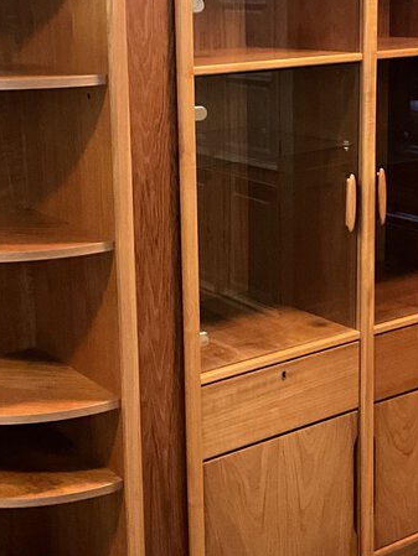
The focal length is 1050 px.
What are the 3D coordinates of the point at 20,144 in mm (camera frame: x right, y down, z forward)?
(-442, -314, 2434)

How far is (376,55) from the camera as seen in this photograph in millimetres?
2436

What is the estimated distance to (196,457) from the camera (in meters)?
2.36

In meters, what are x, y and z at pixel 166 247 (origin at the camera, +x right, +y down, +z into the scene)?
(-0.09, -0.07, 2.22)

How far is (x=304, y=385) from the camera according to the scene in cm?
251

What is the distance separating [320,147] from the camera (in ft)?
8.38

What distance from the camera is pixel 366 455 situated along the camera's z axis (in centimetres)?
266

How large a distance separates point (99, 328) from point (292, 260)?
58 cm

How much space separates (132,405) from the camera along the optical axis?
2241 mm

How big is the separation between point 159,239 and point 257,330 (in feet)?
1.51

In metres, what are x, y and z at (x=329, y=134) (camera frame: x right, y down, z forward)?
(0.29, -0.35, 2.53)

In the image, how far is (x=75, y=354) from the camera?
242 centimetres

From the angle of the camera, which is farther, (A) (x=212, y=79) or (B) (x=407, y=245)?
(B) (x=407, y=245)

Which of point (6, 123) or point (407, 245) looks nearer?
point (6, 123)

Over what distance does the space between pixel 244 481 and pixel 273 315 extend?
0.41 m

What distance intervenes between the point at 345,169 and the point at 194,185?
48cm

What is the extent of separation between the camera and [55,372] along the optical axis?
2.42 m

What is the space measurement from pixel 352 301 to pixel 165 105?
0.76 m

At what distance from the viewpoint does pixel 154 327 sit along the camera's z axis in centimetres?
224

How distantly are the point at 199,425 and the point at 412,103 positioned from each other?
105cm
